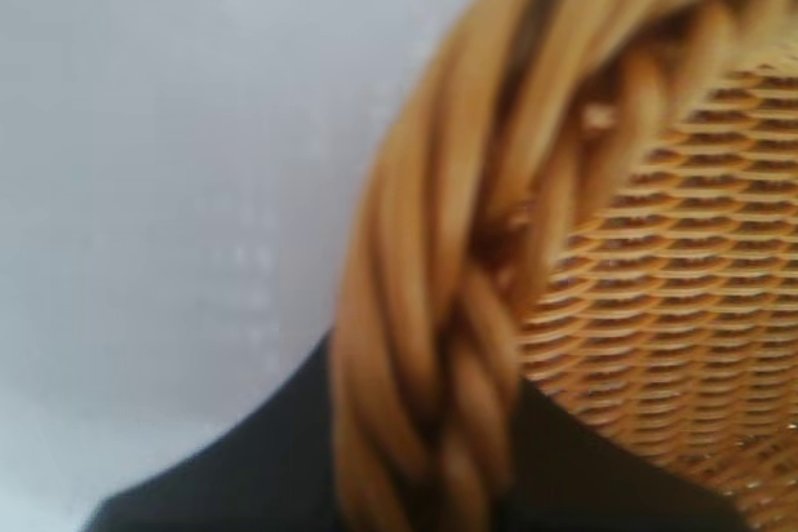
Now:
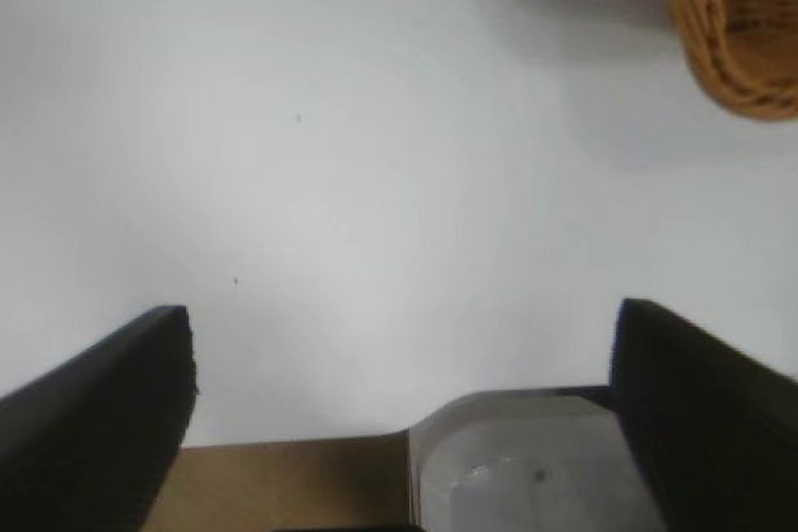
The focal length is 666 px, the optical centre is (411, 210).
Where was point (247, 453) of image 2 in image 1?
out of view
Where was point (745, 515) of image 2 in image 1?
on the gripper
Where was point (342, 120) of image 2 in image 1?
out of view
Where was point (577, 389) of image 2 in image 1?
out of view
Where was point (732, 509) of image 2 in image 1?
on the gripper
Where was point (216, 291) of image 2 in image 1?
out of view
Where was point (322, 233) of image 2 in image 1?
out of view
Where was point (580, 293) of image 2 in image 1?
out of view
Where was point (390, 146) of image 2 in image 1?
out of view
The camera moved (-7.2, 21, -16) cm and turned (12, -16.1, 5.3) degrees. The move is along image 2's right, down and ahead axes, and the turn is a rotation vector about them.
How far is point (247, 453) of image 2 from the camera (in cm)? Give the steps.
Match in image 1: out of view, so can't triangulate
Depth: about 36.2 cm
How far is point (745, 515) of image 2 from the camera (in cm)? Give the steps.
Match in image 1: it moves with the camera, so can't triangulate
Depth: about 8.2 cm
